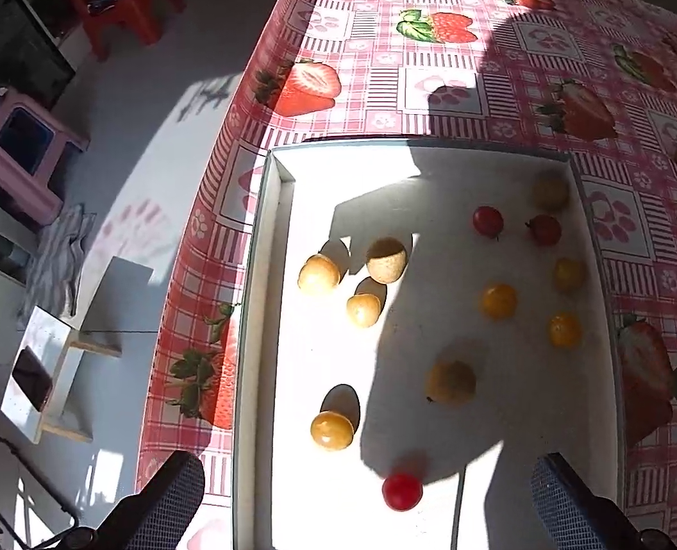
the depth at point [511, 540]? Round it.
0.17m.
How far off is the dull tan fruit located at [451, 381] from whoever took this picture? Round it. (Use "n/a" if it's out of view.)
0.19m.
Point to the white tray, then give the depth in metres. (Use "n/a" if it's out of view.)
[252, 352], 0.22m
Locate a red cherry tomato and estimate the distance from the camera (metres). (Use "n/a" if it's out of view.)
[402, 492], 0.18m
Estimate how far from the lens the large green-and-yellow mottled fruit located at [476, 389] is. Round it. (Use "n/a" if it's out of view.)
n/a
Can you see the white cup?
No.
is the camera less than 0.2m away from point [252, 111]
No.
